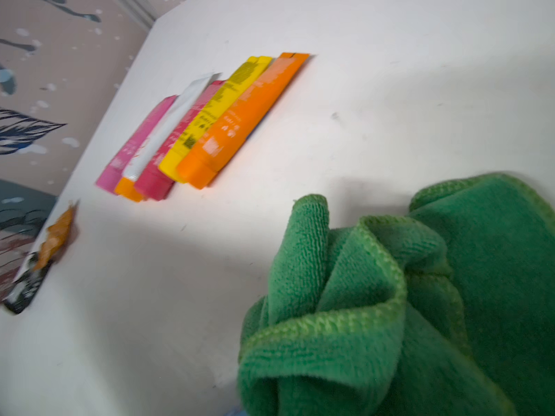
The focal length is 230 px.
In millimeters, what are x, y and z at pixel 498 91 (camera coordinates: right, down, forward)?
(101, -50, 97)

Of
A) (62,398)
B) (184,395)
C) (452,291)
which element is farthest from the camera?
(62,398)

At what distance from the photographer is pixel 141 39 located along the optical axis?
58.9cm

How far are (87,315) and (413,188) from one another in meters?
0.335

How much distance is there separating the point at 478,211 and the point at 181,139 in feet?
0.715

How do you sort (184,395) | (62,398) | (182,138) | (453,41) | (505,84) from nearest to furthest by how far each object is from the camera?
(505,84)
(453,41)
(184,395)
(182,138)
(62,398)

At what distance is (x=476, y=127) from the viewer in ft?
0.325

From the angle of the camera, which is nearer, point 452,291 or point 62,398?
point 452,291

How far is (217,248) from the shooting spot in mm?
180

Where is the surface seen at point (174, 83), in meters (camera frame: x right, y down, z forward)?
(-0.155, -0.178, 0.367)

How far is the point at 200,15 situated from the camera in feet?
1.243

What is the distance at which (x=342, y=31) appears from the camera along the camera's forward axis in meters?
0.175

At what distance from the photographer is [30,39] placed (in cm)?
47.6

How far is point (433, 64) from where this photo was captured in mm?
120

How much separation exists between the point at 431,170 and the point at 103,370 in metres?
0.303

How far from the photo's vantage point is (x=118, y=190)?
0.274 m

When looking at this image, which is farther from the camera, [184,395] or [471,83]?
[184,395]

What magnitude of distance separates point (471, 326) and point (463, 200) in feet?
0.145

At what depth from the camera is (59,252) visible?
1.250ft

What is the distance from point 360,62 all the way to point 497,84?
0.080 meters

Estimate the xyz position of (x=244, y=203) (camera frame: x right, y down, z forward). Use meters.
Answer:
(-0.024, -0.003, 0.177)

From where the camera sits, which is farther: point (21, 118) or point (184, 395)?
point (21, 118)

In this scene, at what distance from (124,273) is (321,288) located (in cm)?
25.0
